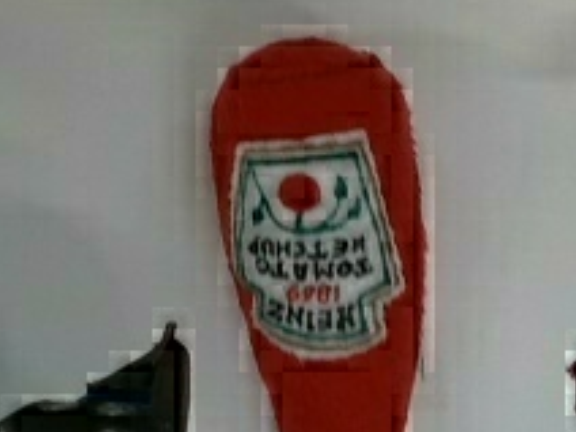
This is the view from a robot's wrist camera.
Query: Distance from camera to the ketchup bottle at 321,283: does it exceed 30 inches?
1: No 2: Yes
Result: 1
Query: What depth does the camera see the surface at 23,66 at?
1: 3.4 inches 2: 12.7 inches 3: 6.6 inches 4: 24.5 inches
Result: 2
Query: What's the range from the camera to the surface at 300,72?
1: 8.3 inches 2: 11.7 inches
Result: 2
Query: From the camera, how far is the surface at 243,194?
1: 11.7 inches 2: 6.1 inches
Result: 1
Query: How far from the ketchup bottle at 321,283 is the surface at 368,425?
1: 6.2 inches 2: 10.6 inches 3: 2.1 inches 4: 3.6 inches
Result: 3
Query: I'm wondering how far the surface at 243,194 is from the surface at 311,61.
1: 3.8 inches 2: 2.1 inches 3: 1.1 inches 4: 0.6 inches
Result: 2
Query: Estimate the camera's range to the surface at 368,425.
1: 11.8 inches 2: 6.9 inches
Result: 1
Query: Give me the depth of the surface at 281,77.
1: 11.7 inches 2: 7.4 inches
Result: 1
